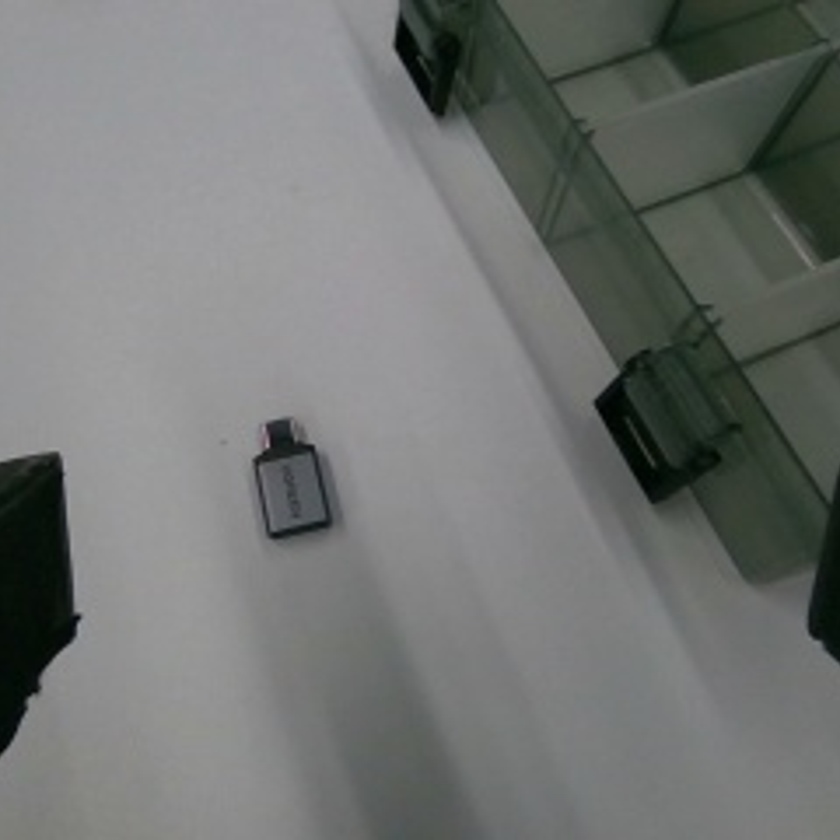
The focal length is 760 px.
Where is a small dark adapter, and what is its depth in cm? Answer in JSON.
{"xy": [288, 474], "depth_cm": 17.0}
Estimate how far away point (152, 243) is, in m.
0.200
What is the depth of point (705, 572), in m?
0.167
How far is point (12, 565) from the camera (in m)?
0.076
